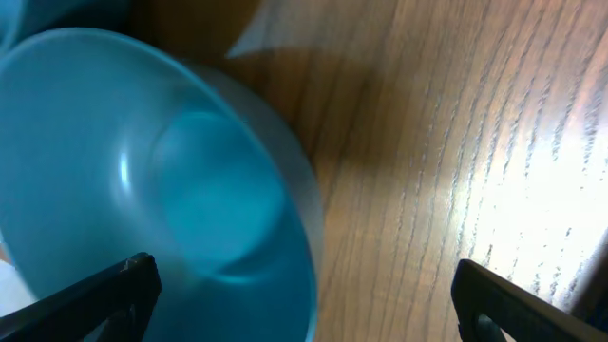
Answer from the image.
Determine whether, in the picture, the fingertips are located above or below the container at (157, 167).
below
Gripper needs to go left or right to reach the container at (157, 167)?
left
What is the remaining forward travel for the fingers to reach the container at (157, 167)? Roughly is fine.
10 centimetres
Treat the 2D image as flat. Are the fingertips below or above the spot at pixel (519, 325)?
above
